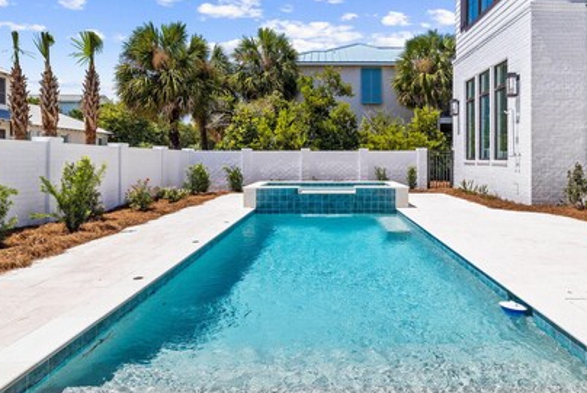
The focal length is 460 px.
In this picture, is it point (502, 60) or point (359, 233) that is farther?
point (502, 60)

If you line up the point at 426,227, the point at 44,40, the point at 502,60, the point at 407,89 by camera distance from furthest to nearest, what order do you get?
the point at 407,89 > the point at 44,40 > the point at 502,60 > the point at 426,227

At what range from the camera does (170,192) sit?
12686 mm

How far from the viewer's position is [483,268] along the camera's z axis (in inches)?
197

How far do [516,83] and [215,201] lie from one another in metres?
8.24

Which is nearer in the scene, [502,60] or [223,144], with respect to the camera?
[502,60]

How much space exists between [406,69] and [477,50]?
29.1ft

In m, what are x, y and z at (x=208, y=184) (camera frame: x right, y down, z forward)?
(-2.77, -0.44, 15.49)

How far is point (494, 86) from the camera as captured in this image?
449 inches

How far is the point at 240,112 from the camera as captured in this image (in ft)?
57.1

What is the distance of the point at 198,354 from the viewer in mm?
3648

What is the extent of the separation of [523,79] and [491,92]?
2.16m

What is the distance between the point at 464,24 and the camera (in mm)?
13867

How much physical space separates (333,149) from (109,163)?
9.62 meters

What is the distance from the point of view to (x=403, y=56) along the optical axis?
21.5m

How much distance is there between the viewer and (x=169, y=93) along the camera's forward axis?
17.8m

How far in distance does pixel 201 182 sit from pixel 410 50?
1220cm

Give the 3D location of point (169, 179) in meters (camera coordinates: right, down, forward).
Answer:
(-3.75, -0.54, 14.40)

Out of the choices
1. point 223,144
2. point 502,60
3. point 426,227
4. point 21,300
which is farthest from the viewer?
point 223,144

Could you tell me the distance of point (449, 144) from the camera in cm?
1930

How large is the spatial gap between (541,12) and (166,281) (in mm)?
8807

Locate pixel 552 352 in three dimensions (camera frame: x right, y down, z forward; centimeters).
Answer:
(182, 109, 320)

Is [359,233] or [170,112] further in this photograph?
[170,112]
